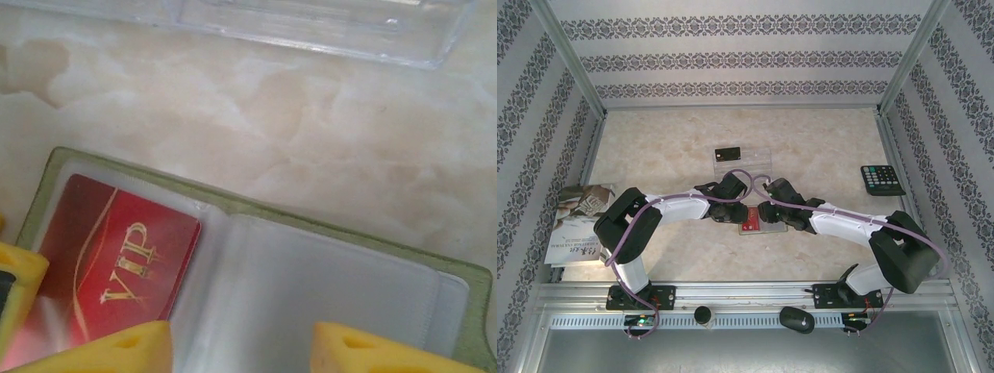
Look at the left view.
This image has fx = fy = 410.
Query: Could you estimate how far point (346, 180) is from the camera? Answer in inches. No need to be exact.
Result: It's roughly 6 inches from the lens.
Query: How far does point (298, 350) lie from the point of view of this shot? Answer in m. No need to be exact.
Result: Around 0.13 metres.
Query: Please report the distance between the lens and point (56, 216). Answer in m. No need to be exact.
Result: Estimated at 0.15 metres.
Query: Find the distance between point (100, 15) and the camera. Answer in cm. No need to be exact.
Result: The depth is 17 centimetres.
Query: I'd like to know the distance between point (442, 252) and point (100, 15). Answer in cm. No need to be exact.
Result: It's about 16 centimetres.
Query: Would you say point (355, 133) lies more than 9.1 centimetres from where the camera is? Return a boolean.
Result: true
